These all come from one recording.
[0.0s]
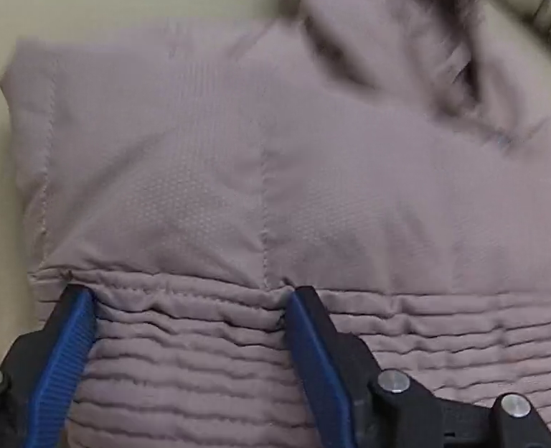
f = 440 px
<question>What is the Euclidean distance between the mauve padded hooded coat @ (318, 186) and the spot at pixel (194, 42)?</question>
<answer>~10.8 centimeters</answer>
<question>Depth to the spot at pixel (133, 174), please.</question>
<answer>~11.7 centimeters</answer>
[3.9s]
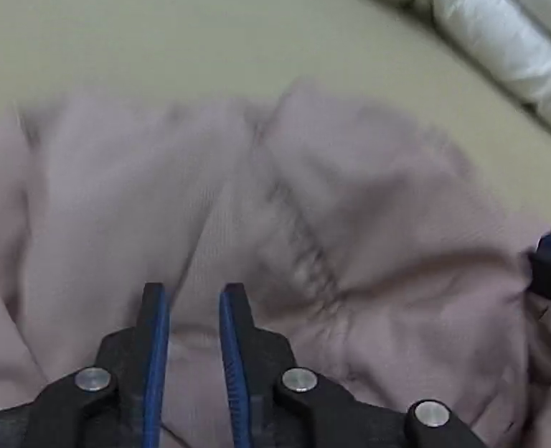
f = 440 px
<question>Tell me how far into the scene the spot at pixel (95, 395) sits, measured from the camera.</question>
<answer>~6.7 centimeters</answer>
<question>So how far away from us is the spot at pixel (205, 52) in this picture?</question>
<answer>~37.5 centimeters</answer>
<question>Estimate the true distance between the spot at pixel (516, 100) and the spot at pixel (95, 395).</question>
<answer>~68.4 centimeters</answer>
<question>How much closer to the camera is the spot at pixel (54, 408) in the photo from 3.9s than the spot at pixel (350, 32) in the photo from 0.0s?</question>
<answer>16.0 centimeters</answer>
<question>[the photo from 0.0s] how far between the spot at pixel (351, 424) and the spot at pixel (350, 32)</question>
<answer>~20.5 centimeters</answer>
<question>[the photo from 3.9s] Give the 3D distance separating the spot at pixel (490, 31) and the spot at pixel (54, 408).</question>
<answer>~66.2 centimeters</answer>
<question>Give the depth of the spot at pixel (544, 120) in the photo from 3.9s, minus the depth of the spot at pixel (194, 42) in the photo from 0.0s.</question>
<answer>36.4 centimeters</answer>
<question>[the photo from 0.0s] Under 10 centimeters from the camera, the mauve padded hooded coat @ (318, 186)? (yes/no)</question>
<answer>No</answer>
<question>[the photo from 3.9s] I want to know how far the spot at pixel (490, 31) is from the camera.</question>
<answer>~53.7 centimeters</answer>
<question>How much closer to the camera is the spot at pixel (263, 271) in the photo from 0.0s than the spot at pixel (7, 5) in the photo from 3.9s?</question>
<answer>20.4 centimeters</answer>
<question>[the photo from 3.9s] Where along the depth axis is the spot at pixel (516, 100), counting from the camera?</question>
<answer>~58.0 centimeters</answer>
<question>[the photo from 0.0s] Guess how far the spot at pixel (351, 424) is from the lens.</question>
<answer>~7.3 centimeters</answer>
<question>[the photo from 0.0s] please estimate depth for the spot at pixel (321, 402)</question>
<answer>~8.6 centimeters</answer>
